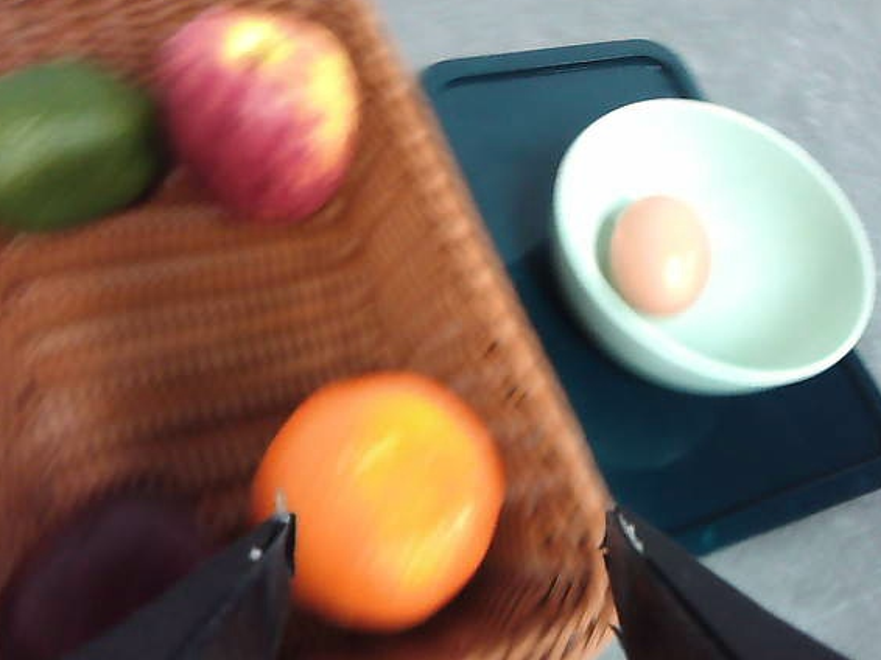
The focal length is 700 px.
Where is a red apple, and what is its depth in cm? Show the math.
Location: (259, 86)
Opposite edges: (164, 108), (357, 122)
Apparent size = √((357 - 164)² + (122 - 108)²) = 194 px
Actual size ≈ 6.8 cm
Depth = focal length · actual size / apparent size = 700 · 6.8 / 194 = 24.5 cm
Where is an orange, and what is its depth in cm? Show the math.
Location: (383, 463)
Opposite edges: (320, 613), (435, 383)
Apparent size = √((435 - 320)² + (613 - 383)²) = 257 px
Actual size ≈ 7.8 cm
Depth = focal length · actual size / apparent size = 700 · 7.8 / 257 = 21.2 cm
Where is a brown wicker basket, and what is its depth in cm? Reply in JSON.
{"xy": [151, 338], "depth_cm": 26.8}
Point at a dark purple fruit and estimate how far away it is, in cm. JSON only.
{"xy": [111, 561], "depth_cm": 18.1}
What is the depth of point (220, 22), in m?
0.256
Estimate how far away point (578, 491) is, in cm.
22.5
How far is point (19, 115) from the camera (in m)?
0.235
